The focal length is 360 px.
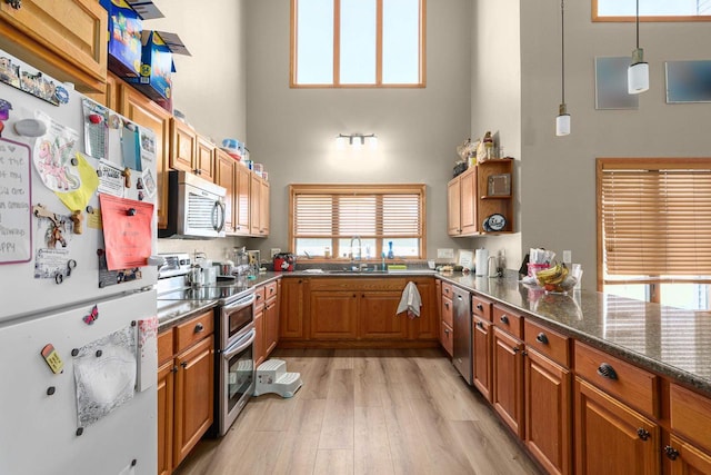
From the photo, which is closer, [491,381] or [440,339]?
[491,381]

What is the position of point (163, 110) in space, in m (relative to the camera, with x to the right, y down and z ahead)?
(-1.19, -0.79, 2.27)

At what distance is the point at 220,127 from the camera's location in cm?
416

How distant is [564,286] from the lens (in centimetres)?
245

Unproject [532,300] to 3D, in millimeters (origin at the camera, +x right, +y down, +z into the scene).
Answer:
(1075, 384, 2215)

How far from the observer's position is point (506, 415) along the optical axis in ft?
7.43

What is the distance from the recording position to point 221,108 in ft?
13.7

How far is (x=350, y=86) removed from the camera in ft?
16.8

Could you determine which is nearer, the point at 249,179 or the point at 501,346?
the point at 501,346

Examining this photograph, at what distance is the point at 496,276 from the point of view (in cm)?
382

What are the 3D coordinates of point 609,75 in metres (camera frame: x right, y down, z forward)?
(2.44, -1.56, 3.50)

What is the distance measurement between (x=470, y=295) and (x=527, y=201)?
1118mm

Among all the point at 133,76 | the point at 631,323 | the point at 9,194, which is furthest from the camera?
the point at 133,76

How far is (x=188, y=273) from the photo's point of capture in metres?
3.00

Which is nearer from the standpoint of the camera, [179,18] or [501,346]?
[501,346]

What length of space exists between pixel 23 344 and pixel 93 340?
0.21 m

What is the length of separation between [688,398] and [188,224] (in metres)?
2.47

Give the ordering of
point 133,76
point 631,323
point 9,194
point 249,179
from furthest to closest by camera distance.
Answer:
1. point 249,179
2. point 133,76
3. point 631,323
4. point 9,194

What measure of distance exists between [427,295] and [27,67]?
3.99 m

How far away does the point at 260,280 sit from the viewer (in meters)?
3.55

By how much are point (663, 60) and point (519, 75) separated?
1463mm

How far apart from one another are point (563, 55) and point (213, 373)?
406 cm

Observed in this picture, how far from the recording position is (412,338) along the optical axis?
4297 millimetres
